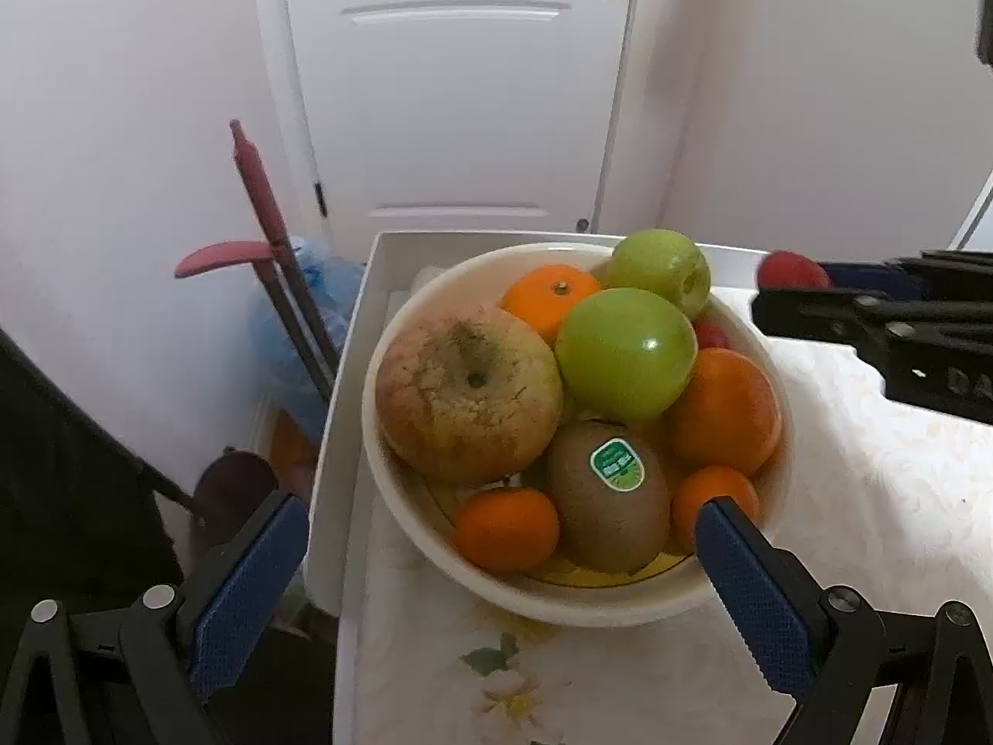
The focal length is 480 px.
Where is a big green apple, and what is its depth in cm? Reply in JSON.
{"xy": [624, 348], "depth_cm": 17.2}
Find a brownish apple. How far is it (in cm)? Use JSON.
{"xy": [470, 387], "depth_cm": 16.7}
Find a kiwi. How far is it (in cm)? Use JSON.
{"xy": [603, 477], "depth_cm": 16.7}
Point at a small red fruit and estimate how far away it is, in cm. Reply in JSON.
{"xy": [783, 268], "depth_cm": 16.1}
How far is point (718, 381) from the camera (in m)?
0.183
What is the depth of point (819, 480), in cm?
20.4
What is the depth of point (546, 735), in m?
0.138
